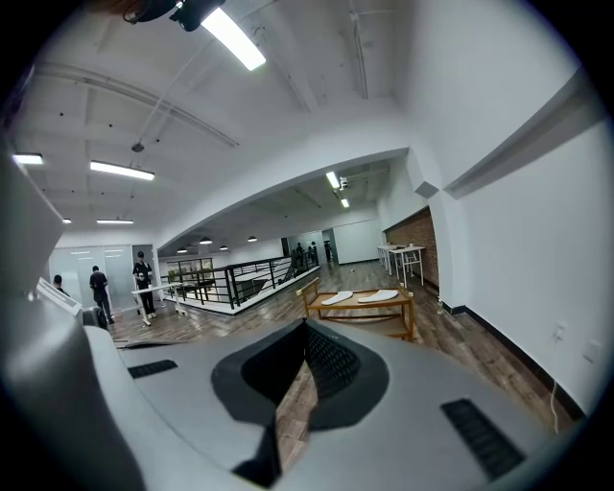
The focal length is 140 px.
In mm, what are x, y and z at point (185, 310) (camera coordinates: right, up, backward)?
(-3214, -1622, -3075)

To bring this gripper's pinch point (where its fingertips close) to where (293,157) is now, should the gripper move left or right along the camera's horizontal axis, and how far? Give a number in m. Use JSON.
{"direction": "left", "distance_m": 0.185}

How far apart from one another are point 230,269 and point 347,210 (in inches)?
187.81

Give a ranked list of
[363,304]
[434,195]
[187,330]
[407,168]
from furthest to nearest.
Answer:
[187,330], [407,168], [434,195], [363,304]

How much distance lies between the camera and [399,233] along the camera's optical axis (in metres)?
3.950

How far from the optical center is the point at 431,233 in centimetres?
201.6

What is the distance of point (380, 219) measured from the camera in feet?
17.548

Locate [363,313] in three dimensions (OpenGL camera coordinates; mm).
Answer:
(860, -953, -2002)

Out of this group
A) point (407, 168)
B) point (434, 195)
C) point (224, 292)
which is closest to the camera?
point (434, 195)

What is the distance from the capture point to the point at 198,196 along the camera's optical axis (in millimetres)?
2948

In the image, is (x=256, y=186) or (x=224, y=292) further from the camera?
(x=224, y=292)

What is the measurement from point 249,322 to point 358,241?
16.194ft

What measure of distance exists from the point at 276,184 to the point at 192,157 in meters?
2.330

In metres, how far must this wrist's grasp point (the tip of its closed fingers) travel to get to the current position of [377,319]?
1.159

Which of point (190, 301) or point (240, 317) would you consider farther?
point (190, 301)

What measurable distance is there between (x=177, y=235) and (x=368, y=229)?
262.90 inches

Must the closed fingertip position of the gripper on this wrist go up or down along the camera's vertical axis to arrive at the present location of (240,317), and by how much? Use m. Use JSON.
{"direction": "down", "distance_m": 1.240}

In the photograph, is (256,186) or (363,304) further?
(256,186)

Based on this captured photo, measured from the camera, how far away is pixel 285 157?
6.675 ft

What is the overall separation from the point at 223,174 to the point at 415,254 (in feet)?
14.112

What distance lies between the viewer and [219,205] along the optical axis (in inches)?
103.67

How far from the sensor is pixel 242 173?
7.785 ft

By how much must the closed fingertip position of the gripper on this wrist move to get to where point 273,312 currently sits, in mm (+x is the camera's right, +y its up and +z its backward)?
(-604, -1147, -2530)

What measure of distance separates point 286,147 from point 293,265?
3.764m

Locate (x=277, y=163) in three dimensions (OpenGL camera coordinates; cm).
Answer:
(-44.4, 136.7, -208.8)

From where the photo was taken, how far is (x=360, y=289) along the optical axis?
3103 mm

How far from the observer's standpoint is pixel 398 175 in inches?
103.63
